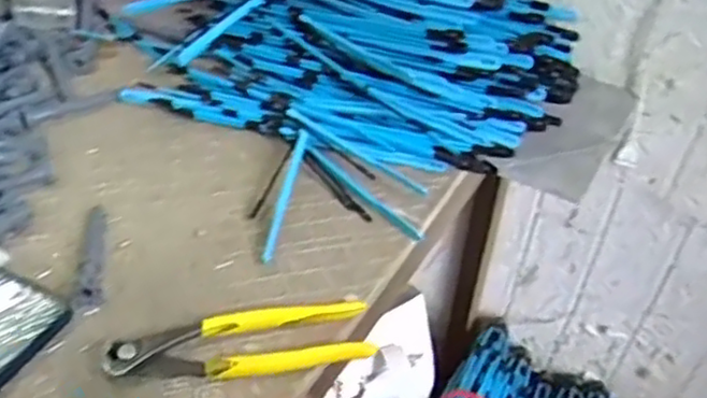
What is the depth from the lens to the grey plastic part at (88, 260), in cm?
52.1
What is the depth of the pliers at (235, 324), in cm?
46.6
